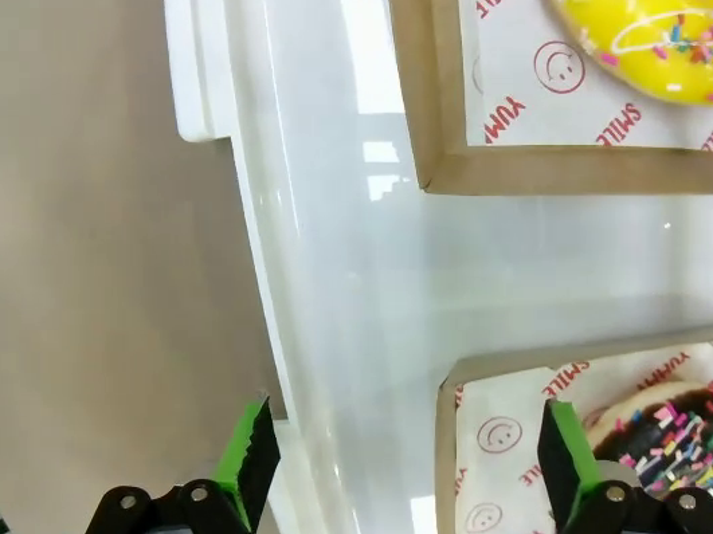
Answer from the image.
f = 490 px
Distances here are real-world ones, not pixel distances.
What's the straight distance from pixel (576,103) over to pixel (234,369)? 159 millimetres
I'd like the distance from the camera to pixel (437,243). 159 millimetres
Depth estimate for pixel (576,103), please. 141 millimetres
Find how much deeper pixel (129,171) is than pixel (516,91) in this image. 27 millimetres
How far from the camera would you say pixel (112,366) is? 194 millimetres
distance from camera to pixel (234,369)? 187 millimetres
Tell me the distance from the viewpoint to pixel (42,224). 180 millimetres
